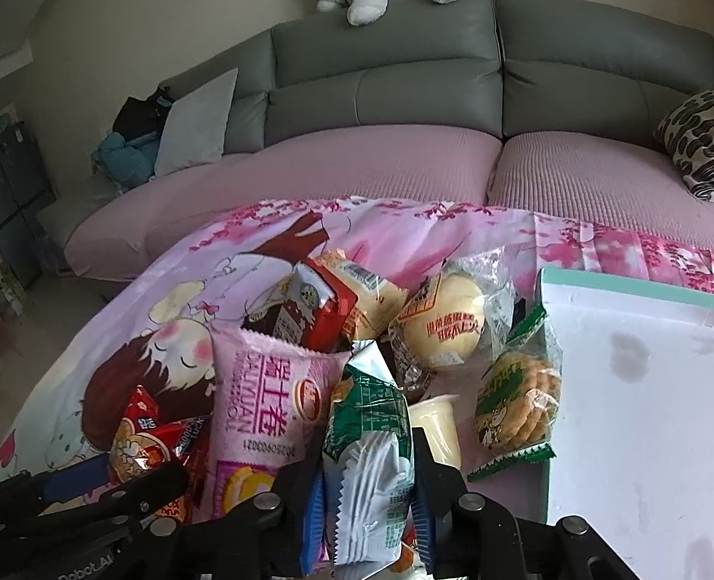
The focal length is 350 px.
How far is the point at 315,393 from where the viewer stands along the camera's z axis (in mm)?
120

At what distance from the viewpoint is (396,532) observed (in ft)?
0.27

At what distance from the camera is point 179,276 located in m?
0.37

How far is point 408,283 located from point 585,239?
0.20 m

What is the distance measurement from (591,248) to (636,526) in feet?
0.85

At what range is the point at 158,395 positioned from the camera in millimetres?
229

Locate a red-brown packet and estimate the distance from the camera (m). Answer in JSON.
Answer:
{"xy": [314, 314], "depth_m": 0.208}

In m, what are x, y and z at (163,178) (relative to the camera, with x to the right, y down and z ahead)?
(-0.717, -0.445, 1.110)

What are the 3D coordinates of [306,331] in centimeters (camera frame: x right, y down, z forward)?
(-3.1, 2.6, 21.3)

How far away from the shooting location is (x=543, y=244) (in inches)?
11.66

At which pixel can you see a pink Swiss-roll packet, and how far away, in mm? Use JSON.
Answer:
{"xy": [257, 398], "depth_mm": 110}

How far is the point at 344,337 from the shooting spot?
8.73 inches

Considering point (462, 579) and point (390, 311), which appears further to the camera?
point (390, 311)

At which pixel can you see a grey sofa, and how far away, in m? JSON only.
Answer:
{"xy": [387, 78], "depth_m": 0.892}

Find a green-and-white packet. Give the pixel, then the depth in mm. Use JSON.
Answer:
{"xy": [370, 454], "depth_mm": 84}

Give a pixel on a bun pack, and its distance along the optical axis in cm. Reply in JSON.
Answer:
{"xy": [443, 325], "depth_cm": 16.4}

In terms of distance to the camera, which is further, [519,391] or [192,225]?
[192,225]

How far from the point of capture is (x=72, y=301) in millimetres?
1219

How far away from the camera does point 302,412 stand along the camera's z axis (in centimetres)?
11.3

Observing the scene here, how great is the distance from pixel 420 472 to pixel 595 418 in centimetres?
13.5

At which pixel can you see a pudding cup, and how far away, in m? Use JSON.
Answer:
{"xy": [437, 421], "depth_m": 0.148}

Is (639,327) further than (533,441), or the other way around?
(639,327)

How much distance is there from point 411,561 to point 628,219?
44.0 cm
